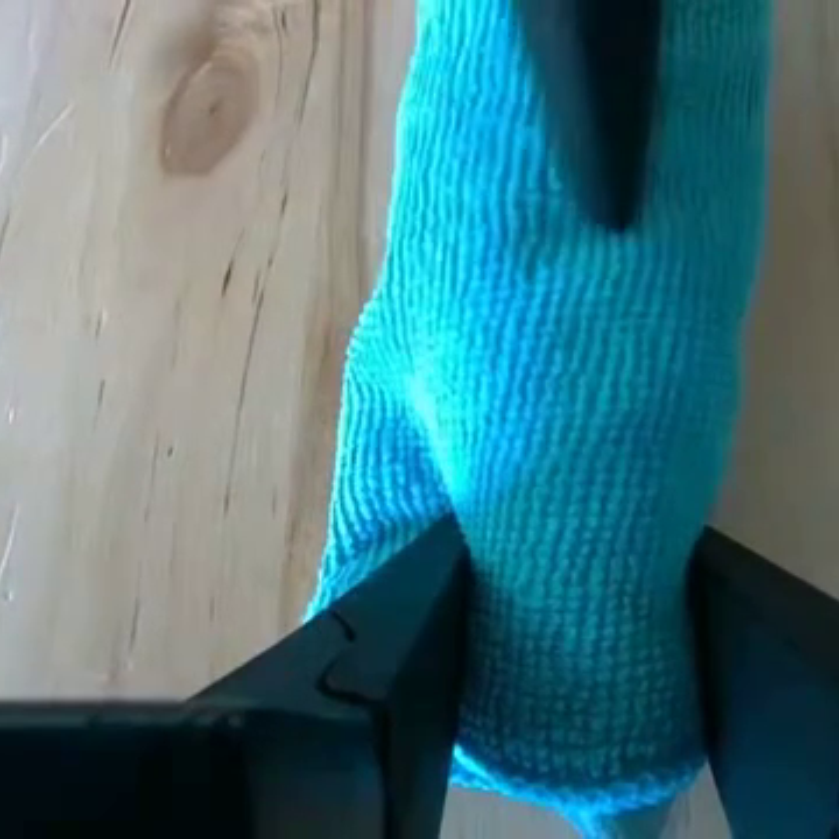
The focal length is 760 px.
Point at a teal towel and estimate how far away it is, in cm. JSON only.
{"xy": [541, 376], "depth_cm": 8.8}
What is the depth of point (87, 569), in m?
0.111
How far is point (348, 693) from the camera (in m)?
0.060
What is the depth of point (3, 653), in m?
0.108
